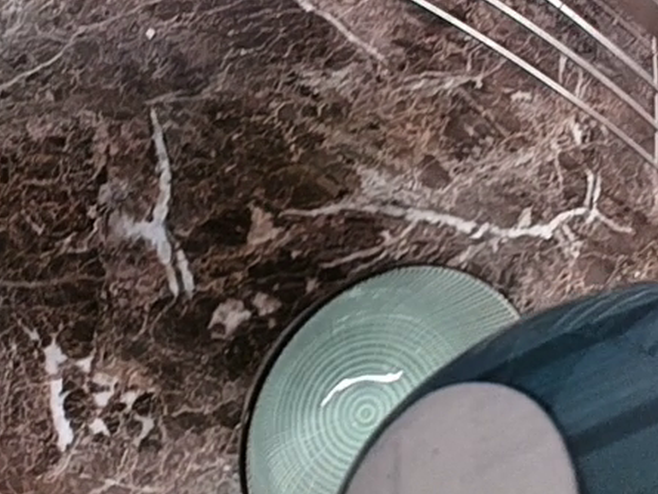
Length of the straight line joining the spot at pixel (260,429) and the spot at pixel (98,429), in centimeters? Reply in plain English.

The actual distance between the spot at pixel (260,429) and the spot at pixel (98,429) is close to 6.0 cm.

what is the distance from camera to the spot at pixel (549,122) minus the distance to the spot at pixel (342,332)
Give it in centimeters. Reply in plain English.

The front-to-back separation from the spot at pixel (342,332) back to the spot at pixel (549,122) is 6.8 cm.

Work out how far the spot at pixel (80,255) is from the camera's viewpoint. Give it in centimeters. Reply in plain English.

The range from the camera to the spot at pixel (80,255) is 16.5 cm.

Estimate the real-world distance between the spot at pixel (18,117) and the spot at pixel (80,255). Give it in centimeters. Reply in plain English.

The spot at pixel (18,117) and the spot at pixel (80,255) are 5.7 cm apart.

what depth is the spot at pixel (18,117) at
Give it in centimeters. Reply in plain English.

From where the picture was taken, the spot at pixel (18,117) is about 15.8 cm away.

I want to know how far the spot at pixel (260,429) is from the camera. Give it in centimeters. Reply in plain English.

Looking through the camera, the spot at pixel (260,429) is about 18.0 cm away.

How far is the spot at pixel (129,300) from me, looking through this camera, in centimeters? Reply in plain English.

As far as I can tell, the spot at pixel (129,300) is 17.0 cm from the camera.

